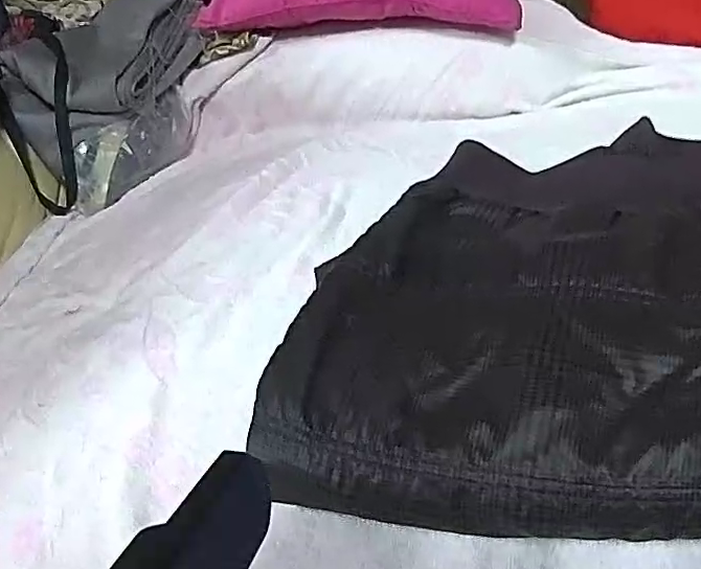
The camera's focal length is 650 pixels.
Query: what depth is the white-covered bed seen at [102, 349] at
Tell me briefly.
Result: The white-covered bed seen at [102, 349] sits about 48 centimeters away.
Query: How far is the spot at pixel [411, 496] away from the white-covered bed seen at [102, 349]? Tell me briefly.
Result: roughly 31 centimeters
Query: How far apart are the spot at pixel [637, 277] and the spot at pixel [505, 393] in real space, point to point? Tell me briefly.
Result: It's about 10 centimeters.
